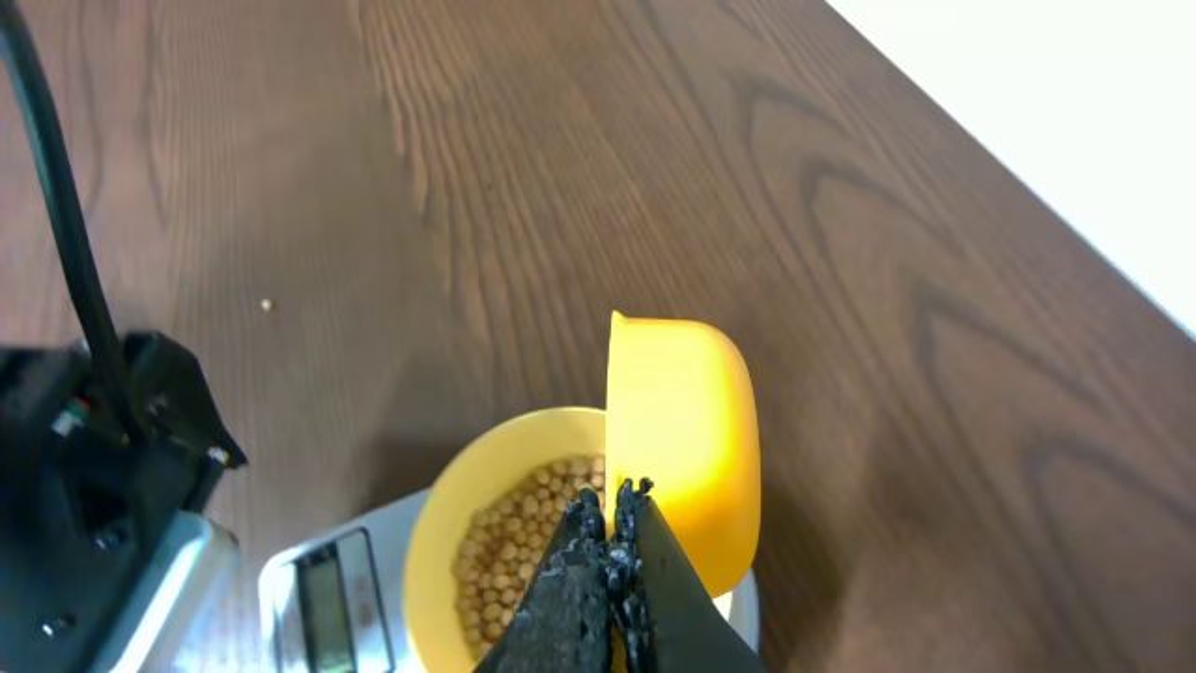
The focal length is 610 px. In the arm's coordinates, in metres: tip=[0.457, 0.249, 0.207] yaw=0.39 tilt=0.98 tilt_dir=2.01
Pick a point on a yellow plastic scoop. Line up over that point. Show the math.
Yellow plastic scoop: pixel (683, 436)
Spot straight below the gripper: (632, 652)
Gap right in the picture ≈ 0.016 m
Gap up in the picture ≈ 0.020 m
Picture right, in the arm's axes = (cos(yaw), sin(yaw)) = (cos(0.39), sin(0.39)) = (0.925, 0.380)
Picture up, in the arm's axes = (-sin(yaw), cos(yaw)) = (-0.380, 0.925)
Move = gap right * picture right + gap up * picture up = 0.016 * (0.925, 0.380) + 0.020 * (-0.380, 0.925) = (0.007, 0.025) m
Goal = tip + move = (0.457, 0.249) + (0.007, 0.025) = (0.464, 0.274) m
Distance to move = sqrt(0.007^2 + 0.025^2) = 0.026 m
Lined up before the move (within 0.02 m)? 0.026 >= 0.02, so no
